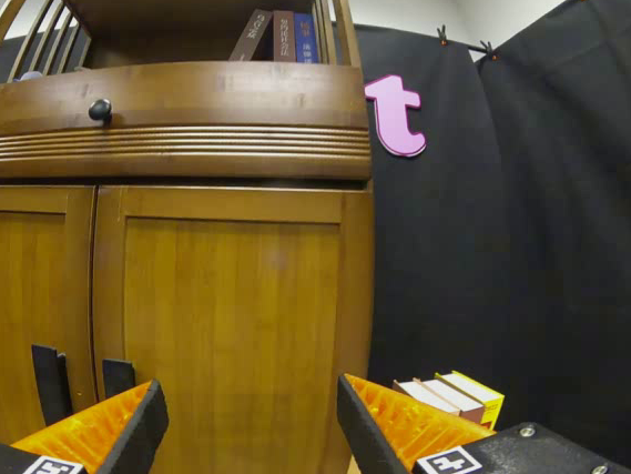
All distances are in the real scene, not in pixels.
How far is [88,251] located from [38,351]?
14.0 centimetres

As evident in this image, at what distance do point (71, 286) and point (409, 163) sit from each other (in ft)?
3.702

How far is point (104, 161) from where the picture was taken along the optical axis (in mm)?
323

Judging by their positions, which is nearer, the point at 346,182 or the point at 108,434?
the point at 108,434

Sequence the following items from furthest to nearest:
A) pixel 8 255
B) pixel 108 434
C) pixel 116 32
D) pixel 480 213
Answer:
pixel 480 213 > pixel 116 32 > pixel 8 255 > pixel 108 434

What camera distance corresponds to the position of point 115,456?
0.253ft

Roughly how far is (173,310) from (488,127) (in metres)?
1.320

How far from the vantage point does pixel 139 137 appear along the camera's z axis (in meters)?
0.333

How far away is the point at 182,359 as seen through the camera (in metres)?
0.331

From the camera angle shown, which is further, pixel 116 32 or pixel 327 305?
pixel 116 32

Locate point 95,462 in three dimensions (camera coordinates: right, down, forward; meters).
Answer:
(-0.060, 0.079, 0.071)

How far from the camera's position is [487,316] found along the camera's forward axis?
1.132 m

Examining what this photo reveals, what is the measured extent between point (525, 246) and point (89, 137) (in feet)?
3.892

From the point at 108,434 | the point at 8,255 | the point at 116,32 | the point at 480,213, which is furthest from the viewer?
the point at 480,213

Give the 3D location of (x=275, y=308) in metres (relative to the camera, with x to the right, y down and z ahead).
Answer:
(-0.038, 0.080, 0.346)

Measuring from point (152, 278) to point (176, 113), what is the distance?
20.2cm

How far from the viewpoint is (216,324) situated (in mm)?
337

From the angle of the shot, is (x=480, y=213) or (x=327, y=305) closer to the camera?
(x=327, y=305)

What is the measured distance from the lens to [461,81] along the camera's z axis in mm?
1294

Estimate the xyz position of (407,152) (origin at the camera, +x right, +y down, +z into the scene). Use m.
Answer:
(0.332, -0.325, 1.195)

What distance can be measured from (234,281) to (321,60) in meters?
0.509

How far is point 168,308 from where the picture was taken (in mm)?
331

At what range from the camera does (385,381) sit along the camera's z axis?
111.4 cm
